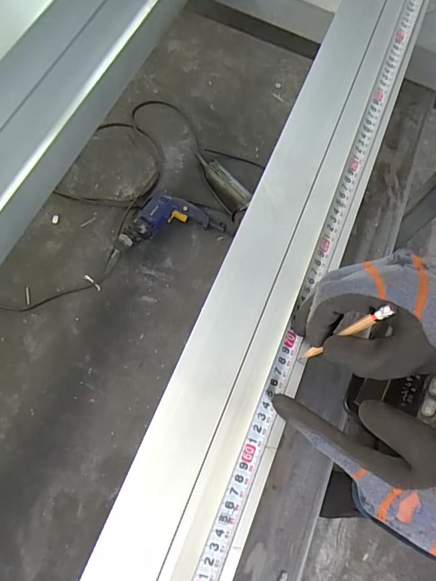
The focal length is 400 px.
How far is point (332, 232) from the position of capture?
386 millimetres

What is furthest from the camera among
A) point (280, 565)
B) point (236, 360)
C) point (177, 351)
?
point (177, 351)

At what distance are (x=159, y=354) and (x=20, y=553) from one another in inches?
20.24

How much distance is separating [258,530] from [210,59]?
1347 mm

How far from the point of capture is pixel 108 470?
92.0cm

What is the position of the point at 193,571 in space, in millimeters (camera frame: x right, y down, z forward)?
(-18, 203, 288)

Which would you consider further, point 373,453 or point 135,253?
point 135,253

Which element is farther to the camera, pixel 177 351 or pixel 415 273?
pixel 177 351

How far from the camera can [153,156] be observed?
1.194 metres

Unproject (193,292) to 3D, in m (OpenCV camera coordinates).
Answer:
(-0.066, 0.005, 1.080)

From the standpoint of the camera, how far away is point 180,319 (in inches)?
41.39

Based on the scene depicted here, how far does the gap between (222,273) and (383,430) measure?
0.178 meters

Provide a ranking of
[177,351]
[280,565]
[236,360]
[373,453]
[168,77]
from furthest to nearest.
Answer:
1. [168,77]
2. [177,351]
3. [280,565]
4. [236,360]
5. [373,453]

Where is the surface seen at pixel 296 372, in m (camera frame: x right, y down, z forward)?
(0.067, 0.070, 0.344)

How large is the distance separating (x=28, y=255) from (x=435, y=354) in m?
1.041

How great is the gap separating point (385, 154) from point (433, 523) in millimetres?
439

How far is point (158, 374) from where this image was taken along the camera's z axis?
3.286 feet

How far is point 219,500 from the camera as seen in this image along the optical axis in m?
0.304

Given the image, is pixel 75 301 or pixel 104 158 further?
pixel 104 158

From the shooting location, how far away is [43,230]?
3.585ft

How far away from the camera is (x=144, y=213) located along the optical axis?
106.2 centimetres

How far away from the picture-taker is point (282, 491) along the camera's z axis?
0.402m

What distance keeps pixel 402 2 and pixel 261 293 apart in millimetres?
414
